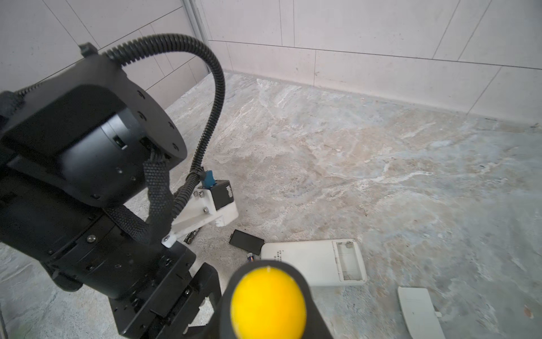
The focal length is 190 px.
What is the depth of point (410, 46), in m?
0.372
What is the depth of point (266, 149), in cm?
40.8
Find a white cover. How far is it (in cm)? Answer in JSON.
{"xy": [419, 311], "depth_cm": 21.8}
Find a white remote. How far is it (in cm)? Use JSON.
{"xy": [313, 264], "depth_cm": 25.1}
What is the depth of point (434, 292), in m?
0.227
